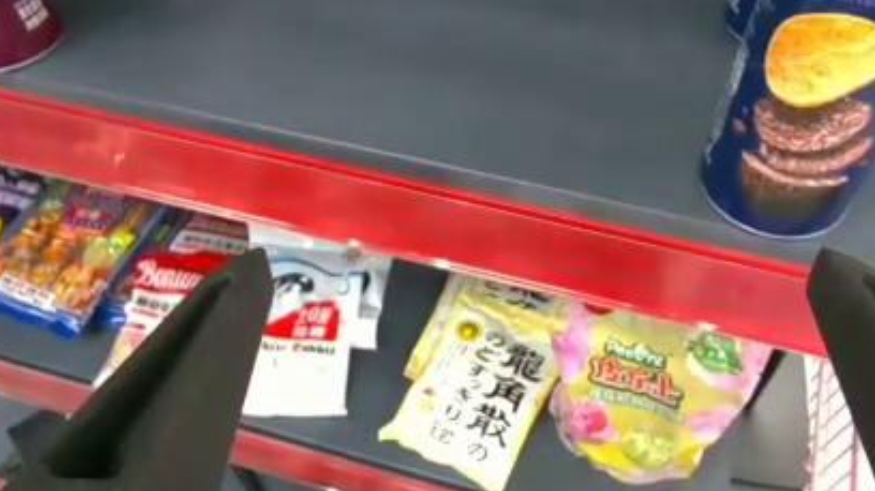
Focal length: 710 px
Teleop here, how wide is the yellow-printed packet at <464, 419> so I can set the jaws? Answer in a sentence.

My estimate is 122 millimeters.

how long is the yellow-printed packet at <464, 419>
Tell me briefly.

Roughly 176 millimeters at its longest.

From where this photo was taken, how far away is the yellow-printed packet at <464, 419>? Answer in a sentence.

I'd estimate 685 millimeters.

